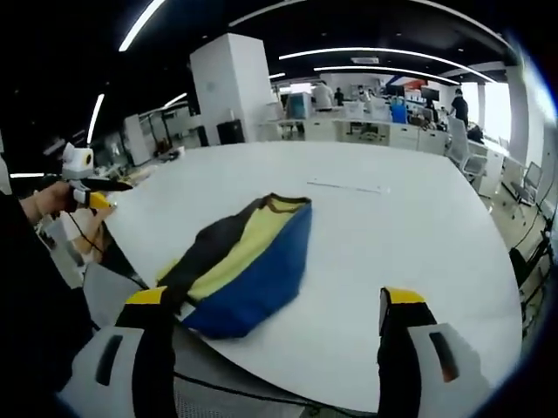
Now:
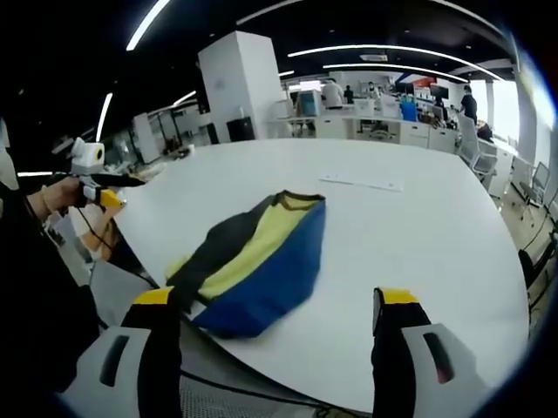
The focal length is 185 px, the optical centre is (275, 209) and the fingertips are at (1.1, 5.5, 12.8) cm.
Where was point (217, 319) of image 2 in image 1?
[205, 320]
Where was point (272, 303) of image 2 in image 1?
[259, 304]
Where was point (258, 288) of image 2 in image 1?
[246, 289]
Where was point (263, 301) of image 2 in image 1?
[251, 302]
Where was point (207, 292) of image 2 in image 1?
[196, 293]
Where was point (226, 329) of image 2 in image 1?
[214, 330]
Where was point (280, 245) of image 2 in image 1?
[267, 247]
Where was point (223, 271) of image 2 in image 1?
[212, 272]
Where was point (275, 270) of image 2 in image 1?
[261, 272]
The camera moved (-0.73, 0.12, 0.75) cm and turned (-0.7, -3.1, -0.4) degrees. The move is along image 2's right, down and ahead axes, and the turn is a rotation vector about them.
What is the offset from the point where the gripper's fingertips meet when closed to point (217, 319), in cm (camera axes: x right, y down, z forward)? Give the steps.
In image 1: (205, 320)
Lens distortion: too large to triangulate
Depth by eye ≈ 23.3 cm
Right of the camera ≈ -8.7 cm
Down from the camera ≈ 16.6 cm
From the fingertips = (right, down, depth) - fingertips = (-8.7, 16.6, 23.3) - (1.1, 5.5, 12.8) = (-9.8, 11.1, 10.5) cm
If I closed now, would that point be between the fingertips? no
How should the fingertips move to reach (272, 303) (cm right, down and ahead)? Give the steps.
In image 1: (259, 304)
Lens distortion: small
Without the rotation = (259, 304) rotated by (0.7, 3.1, 0.4) degrees = (268, 301)
Parallax in x = 268 - 272 = -4 px, too small to triangulate
Depth by eye ≈ 26.4 cm
Right of the camera ≈ -0.5 cm
Down from the camera ≈ 14.8 cm
From the fingertips = (right, down, depth) - fingertips = (-0.5, 14.8, 26.4) - (1.1, 5.5, 12.8) = (-1.6, 9.3, 13.6) cm
If I closed now, would that point be between the fingertips? no
